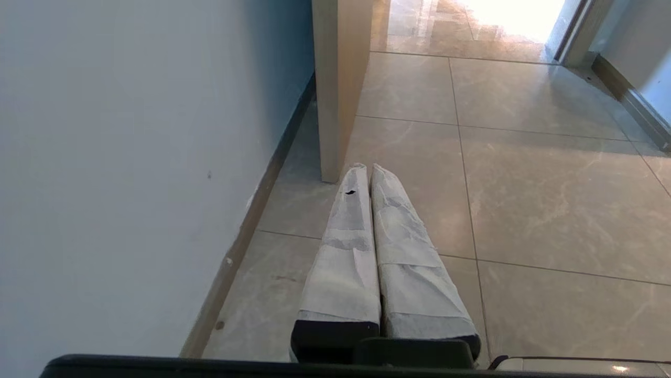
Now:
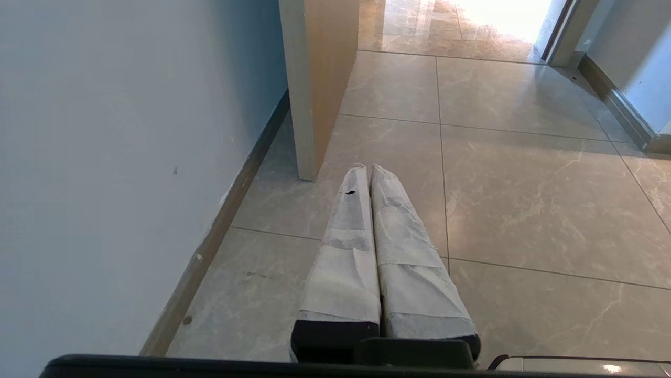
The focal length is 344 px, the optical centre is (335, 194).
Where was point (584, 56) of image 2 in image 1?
[597, 57]
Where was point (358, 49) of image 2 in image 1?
[370, 50]
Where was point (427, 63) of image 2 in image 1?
[441, 64]
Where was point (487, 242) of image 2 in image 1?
[514, 243]
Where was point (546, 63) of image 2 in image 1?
[559, 63]
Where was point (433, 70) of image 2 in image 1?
[447, 71]
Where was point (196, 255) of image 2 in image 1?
[226, 259]
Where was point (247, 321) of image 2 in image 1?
[280, 325]
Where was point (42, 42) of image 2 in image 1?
[101, 48]
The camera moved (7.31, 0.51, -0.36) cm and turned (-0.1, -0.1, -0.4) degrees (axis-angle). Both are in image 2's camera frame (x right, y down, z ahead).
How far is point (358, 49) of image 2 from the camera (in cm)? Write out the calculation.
Same point in image 1: (370, 50)
Lens distortion: small
Without the rotation = (370, 50) rotated by (0.1, 0.1, 0.4) degrees = (372, 50)
Disparity in x = 372 - 358 = 14 px
Pixels from centre = 372 - 335 = 37 px
Depth = (focal length * move right - pixels from centre * move ahead) / disparity = (344 * 7.31 - 37 * (-0.36)) / 14 = (2514.64 - (-13.32)) / 14 = 2527.96 / 14 = 180.6 cm
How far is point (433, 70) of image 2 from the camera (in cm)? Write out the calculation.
Same point in image 1: (447, 71)
Lens distortion: small
Without the rotation = (447, 71) rotated by (0.1, 0.1, 0.4) degrees = (449, 71)
Disparity in x = 449 - 433 = 16 px
Pixels from centre = 449 - 335 = 114 px
Depth = (focal length * move right - pixels from centre * move ahead) / disparity = (344 * 7.31 - 114 * (-0.36)) / 16 = (2514.64 - (-41.04)) / 16 = 2555.68 / 16 = 159.7 cm
